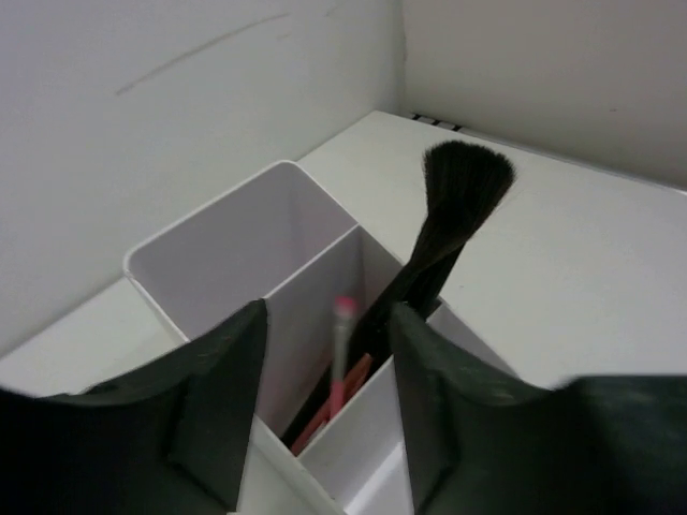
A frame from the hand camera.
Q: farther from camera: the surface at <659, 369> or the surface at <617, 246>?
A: surface at <617, 246>
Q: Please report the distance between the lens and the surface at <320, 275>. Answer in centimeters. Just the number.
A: 19.7
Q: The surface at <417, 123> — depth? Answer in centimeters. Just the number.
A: 50.7
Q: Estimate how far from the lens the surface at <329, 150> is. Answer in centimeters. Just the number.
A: 48.0
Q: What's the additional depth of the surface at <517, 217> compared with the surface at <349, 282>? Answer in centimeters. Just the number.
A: 15.0
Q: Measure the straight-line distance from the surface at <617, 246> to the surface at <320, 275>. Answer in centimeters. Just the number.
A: 26.3
